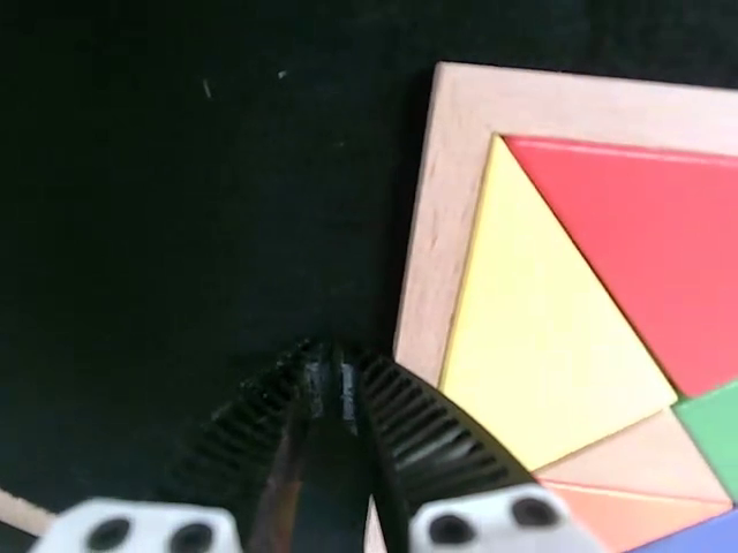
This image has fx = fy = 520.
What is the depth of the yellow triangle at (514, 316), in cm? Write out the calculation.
Actual span ≈ 3.8 cm
Endpoints: (443, 366), (589, 266)
Apparent span = √((589 - 443)² + (366 - 266)²) = 177 px
Depth = focal length · actual span / apparent span = 520 · 3.8 / 177 = 11.2 cm
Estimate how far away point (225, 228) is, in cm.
11.0
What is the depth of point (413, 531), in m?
0.073
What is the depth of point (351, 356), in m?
0.118
